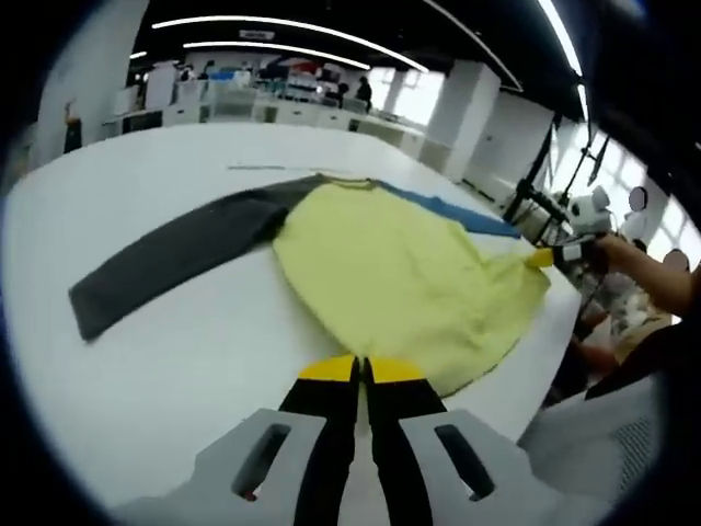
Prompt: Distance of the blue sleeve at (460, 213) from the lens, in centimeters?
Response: It's about 51.4 centimeters away.

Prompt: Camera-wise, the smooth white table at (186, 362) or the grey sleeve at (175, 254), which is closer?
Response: the smooth white table

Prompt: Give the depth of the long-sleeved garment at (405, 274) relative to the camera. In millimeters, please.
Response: 256 millimeters.

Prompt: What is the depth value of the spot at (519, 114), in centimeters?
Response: Looks like 302.3 centimeters.

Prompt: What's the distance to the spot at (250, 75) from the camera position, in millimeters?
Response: 3663 millimeters or so.

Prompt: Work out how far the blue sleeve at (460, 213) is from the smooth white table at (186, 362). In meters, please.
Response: Close to 0.569 meters.

